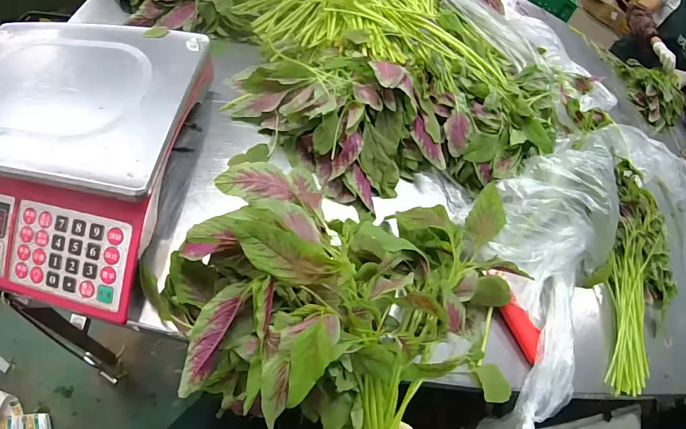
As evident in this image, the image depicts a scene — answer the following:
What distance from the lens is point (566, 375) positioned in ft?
1.362

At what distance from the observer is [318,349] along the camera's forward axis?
27.2 centimetres

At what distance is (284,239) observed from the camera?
0.299m

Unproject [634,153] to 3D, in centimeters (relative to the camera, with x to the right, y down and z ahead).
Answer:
(63.9, -14.4, 70.1)

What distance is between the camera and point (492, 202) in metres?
0.463

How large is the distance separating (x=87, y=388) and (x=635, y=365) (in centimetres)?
131.4

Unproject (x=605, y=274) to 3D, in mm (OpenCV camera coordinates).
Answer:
(411, 79, 525)

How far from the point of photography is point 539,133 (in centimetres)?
49.9

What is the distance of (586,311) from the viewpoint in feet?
1.675

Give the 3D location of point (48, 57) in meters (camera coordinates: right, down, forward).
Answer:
(-0.307, -0.182, 0.330)

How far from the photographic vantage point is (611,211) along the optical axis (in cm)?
42.2

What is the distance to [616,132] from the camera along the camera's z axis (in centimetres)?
69.5

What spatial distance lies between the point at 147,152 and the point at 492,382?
414 millimetres

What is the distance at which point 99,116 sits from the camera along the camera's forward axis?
324mm
